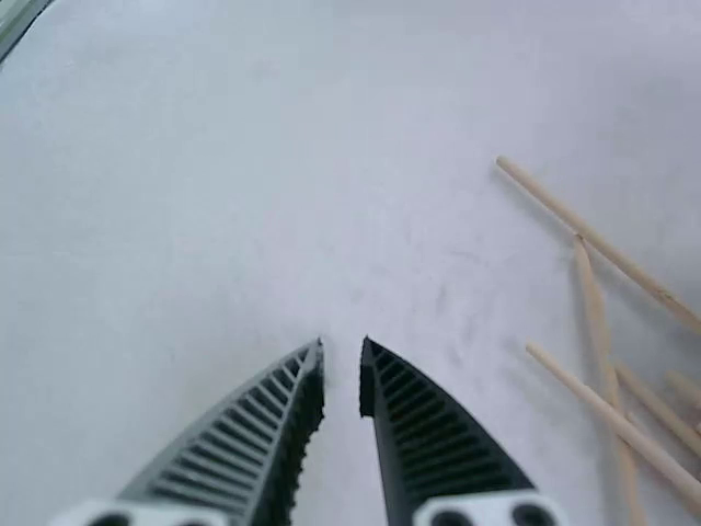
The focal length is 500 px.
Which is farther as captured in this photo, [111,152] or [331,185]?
[111,152]

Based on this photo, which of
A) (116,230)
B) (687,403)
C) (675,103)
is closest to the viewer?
(687,403)

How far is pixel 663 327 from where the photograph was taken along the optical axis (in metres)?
0.178

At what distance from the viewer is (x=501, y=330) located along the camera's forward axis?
19.2 cm

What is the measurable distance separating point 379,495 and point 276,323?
8.0cm

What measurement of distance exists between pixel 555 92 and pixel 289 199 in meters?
0.138

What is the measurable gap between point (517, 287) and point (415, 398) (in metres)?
0.101

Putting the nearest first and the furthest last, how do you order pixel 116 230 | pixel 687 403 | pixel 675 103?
pixel 687 403, pixel 675 103, pixel 116 230

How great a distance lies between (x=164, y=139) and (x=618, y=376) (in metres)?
0.262

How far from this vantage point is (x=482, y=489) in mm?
86

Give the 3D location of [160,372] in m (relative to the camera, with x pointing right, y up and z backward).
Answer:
(-0.080, -0.051, -0.222)

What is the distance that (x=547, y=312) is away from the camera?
191mm

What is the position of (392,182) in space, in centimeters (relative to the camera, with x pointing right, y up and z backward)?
(2.5, 3.6, -23.9)

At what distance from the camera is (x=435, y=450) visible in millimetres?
98

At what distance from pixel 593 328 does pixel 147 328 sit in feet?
0.626

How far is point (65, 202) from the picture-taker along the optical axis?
0.972ft

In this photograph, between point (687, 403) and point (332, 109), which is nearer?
point (687, 403)

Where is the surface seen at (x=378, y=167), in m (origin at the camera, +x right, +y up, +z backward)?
(0.019, 0.044, -0.245)

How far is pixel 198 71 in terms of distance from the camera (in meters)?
0.325

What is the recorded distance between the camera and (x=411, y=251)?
0.715ft

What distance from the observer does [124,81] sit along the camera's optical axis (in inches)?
13.48

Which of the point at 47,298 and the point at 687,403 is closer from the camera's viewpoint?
the point at 687,403

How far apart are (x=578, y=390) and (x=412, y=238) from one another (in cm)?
8.8
